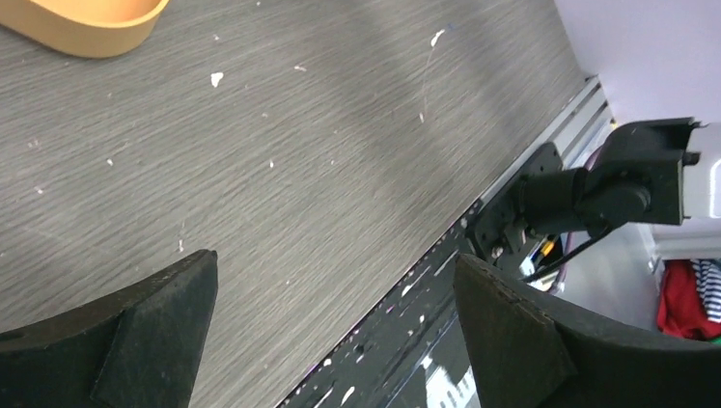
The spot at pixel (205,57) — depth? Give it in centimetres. 25.5 centimetres.
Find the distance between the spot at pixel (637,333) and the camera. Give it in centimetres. 8.0 centimetres.
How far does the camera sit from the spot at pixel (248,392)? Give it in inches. 9.5 inches.
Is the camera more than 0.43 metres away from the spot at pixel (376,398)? Nope.
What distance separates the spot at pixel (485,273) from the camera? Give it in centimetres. 12.1 centimetres.
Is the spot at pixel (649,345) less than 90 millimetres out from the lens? Yep.
